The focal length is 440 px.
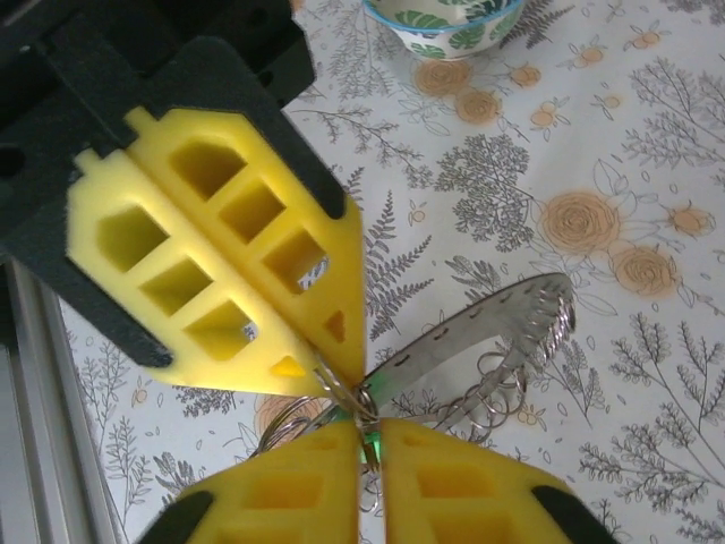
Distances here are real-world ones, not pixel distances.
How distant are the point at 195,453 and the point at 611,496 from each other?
0.211 meters

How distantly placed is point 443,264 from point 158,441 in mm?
195

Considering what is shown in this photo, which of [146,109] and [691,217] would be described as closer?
[146,109]

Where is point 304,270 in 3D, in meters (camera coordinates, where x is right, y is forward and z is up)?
(-0.013, 0.095, 0.000)

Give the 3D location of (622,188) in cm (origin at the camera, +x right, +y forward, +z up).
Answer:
(14.6, 25.0, 4.7)

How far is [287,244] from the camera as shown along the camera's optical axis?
0.085 m

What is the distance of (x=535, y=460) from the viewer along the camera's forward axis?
0.206 meters

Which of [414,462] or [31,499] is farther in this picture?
[31,499]

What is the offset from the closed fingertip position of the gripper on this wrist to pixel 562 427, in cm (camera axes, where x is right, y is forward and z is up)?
(9.2, 11.6, -3.9)

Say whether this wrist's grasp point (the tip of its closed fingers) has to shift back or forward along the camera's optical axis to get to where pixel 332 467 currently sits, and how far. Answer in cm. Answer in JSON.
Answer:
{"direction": "back", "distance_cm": 2.3}

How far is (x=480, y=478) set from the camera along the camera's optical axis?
6.9 centimetres

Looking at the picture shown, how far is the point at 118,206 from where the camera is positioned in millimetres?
77

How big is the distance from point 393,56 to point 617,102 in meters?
0.161

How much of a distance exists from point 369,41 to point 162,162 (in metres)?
0.319

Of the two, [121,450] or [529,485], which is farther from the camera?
[121,450]

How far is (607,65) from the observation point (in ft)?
0.937

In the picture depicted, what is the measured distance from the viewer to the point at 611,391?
210 millimetres

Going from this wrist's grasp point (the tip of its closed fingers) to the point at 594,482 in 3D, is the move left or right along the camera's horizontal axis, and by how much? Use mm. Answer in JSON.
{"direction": "right", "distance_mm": 102}

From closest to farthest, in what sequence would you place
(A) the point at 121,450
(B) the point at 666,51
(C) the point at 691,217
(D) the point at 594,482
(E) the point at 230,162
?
(E) the point at 230,162
(D) the point at 594,482
(C) the point at 691,217
(A) the point at 121,450
(B) the point at 666,51

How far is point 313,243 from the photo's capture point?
0.291 ft

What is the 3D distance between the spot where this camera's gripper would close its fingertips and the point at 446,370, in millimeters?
146

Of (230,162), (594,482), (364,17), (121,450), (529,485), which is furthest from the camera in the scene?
(364,17)

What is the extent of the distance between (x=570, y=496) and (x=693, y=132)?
10.81 inches

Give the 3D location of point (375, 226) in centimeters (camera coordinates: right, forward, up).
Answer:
(0.6, 27.9, 2.9)

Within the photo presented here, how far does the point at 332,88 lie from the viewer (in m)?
0.337

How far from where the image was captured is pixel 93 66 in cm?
7.3

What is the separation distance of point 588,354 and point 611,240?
0.065 metres
